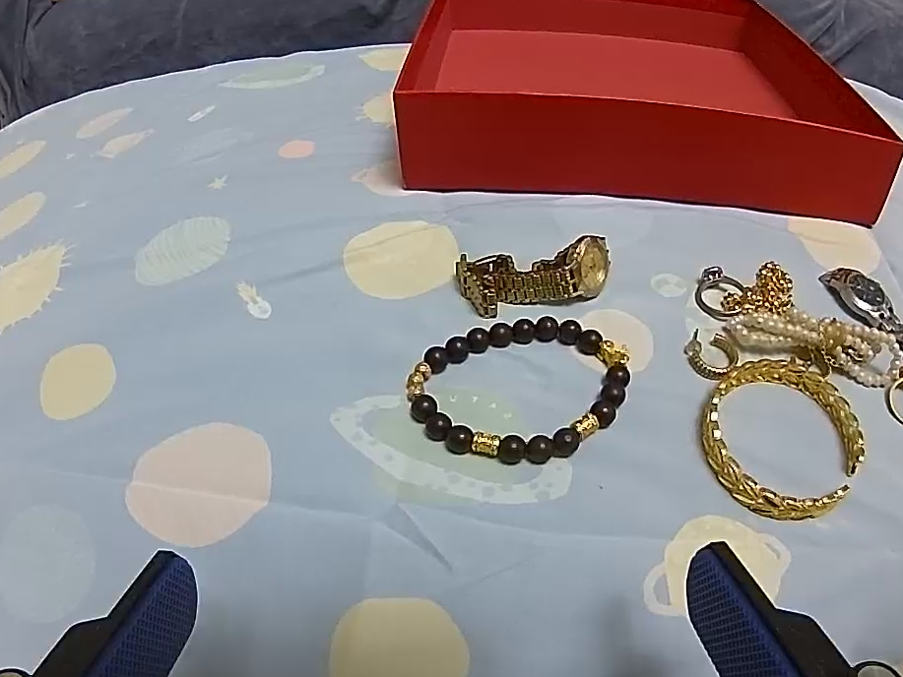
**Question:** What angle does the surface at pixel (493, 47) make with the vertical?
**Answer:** 88 degrees

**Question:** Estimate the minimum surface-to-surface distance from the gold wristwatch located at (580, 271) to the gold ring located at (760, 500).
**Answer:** 56 mm

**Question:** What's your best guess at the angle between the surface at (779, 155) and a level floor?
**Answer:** 90 degrees

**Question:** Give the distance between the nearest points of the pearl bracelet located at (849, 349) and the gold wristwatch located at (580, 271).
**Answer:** 48 mm

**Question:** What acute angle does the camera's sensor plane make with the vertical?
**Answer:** 46 degrees

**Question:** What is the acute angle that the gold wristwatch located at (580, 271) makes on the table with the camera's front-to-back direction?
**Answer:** 88 degrees

